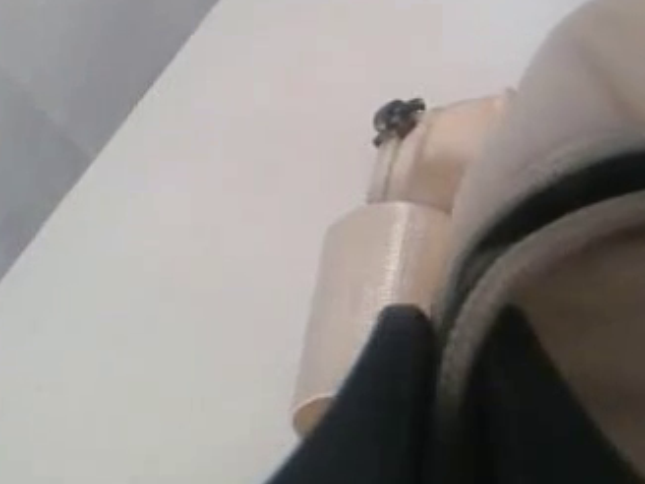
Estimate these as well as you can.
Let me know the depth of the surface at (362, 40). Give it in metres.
0.553 m.
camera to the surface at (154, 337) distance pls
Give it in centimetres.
47.2 cm.
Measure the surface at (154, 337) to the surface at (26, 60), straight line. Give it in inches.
9.7 in.
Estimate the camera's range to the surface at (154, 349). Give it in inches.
18.4 in.
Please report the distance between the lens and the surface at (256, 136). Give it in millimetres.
536 mm.
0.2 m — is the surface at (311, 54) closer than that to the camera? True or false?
False.
